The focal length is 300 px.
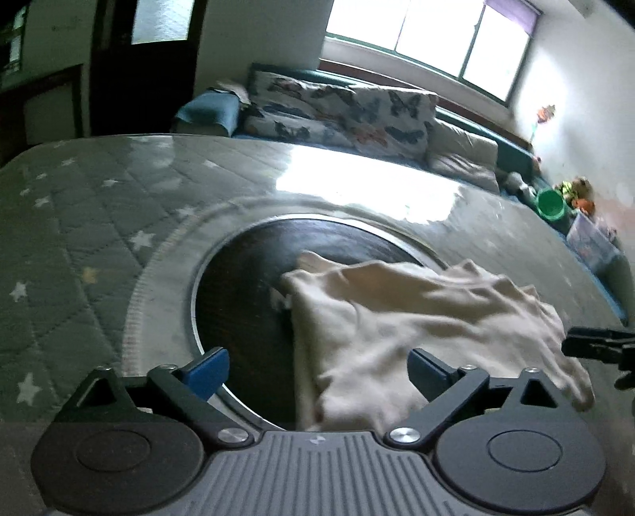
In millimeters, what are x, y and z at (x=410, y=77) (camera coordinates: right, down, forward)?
(790, -1744, 2051)

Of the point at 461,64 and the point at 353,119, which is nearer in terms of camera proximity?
the point at 353,119

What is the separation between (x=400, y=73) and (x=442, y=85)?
0.42 meters

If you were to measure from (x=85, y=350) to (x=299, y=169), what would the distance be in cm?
34.7

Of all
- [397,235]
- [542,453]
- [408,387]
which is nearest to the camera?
[542,453]

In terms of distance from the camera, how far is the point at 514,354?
0.20 meters

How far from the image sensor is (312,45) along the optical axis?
1.43 metres

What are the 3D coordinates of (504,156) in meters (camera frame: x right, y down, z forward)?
(1.437, -0.949, 1.828)

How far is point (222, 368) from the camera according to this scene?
0.413 ft

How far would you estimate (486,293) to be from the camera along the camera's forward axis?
0.802 feet

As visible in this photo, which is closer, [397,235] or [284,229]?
[284,229]

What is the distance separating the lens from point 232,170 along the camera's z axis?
357mm

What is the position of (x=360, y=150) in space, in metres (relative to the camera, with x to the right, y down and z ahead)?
(0.231, -0.726, 1.554)

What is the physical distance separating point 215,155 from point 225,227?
0.595 feet

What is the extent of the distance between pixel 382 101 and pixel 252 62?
2.788 ft

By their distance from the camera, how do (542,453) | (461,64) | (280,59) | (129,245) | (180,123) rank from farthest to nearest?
(461,64) → (280,59) → (180,123) → (129,245) → (542,453)

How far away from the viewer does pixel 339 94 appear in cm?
145.8

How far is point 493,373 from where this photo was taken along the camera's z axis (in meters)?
0.19

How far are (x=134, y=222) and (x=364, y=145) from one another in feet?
5.16

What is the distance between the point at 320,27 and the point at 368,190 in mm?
1724

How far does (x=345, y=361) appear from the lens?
0.563 feet

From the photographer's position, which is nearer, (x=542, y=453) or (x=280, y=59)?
(x=542, y=453)

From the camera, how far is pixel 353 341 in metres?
0.18
